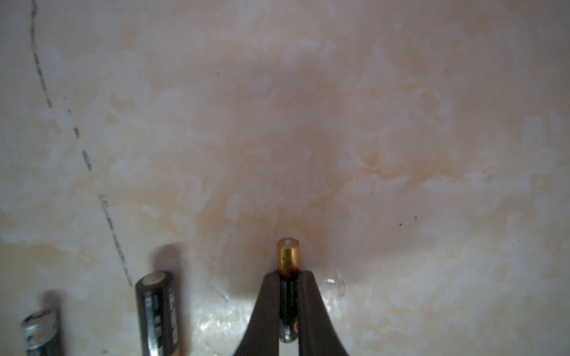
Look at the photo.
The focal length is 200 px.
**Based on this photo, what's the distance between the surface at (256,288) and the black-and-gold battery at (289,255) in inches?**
1

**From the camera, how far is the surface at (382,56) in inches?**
4

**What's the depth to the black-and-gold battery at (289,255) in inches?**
4

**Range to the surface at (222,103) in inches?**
4

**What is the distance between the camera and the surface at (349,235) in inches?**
4

